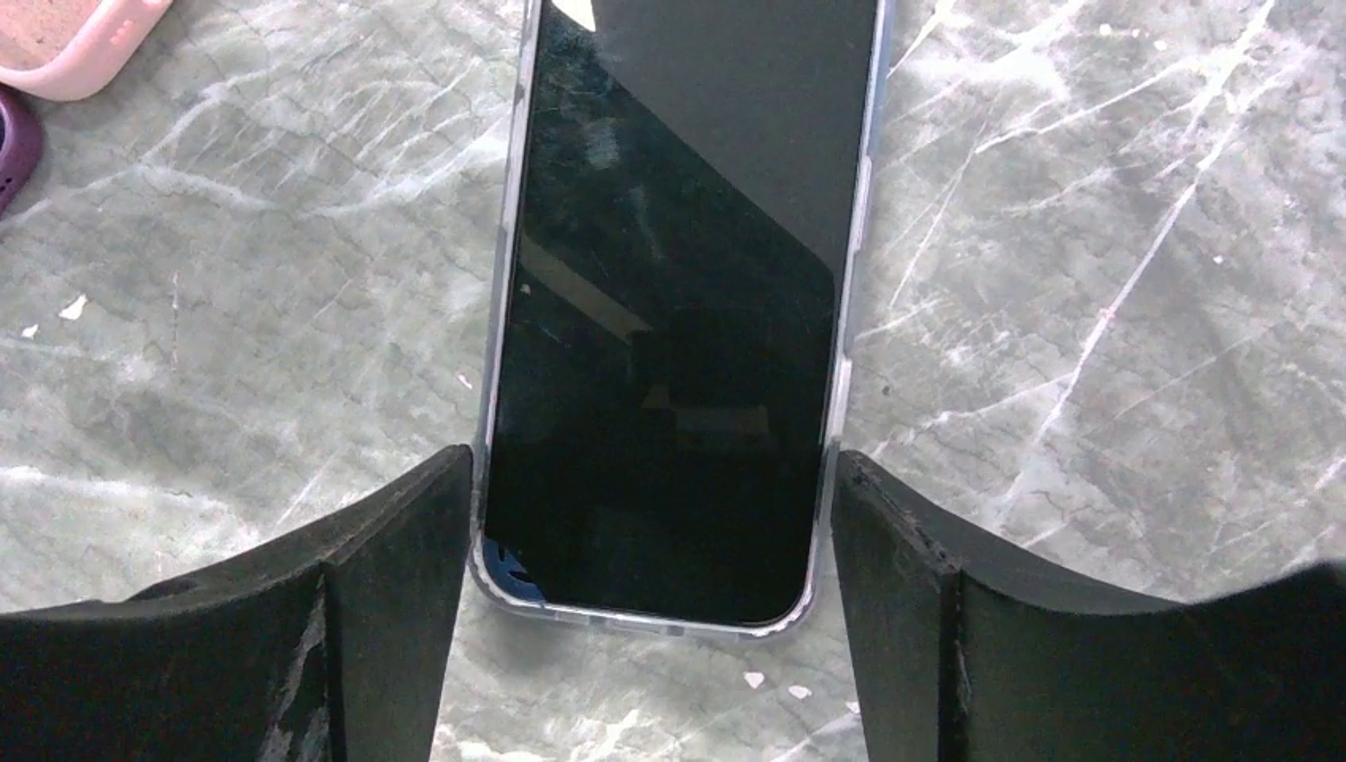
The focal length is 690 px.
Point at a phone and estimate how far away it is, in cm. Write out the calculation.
Pixel: (684, 215)
Edge pixels: (494, 284), (848, 325)
Size in the image = √((848 − 494)² + (325 − 284)²) = 356 px
True size ≈ 7.6 cm
Depth = focal length × true size / size in the image = 690 × 7.6 / 356 = 14.7 cm
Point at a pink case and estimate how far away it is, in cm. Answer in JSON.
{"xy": [91, 59], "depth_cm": 14.3}
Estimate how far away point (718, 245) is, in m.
0.144
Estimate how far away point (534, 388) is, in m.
0.145
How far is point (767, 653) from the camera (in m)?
0.157
